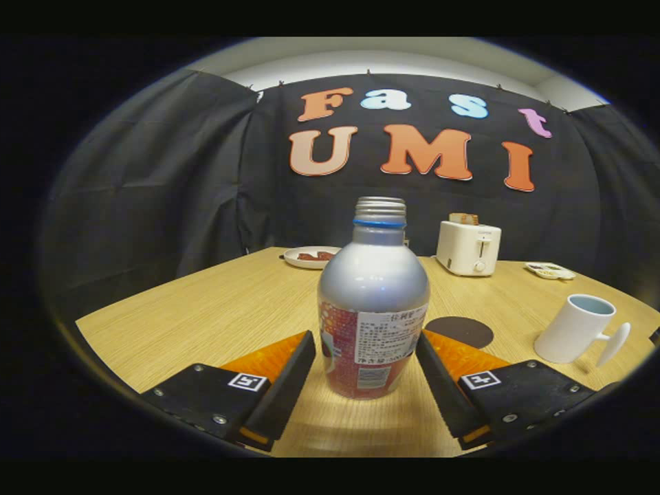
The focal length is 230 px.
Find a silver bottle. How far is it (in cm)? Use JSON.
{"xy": [372, 302], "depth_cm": 11.2}
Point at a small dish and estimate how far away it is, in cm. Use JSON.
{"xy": [551, 270], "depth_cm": 50.7}
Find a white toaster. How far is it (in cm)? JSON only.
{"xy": [468, 247], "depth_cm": 49.1}
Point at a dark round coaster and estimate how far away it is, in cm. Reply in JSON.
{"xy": [459, 331], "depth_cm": 28.1}
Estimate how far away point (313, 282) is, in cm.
47.8
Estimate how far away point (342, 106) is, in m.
0.782
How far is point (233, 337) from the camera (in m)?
0.242
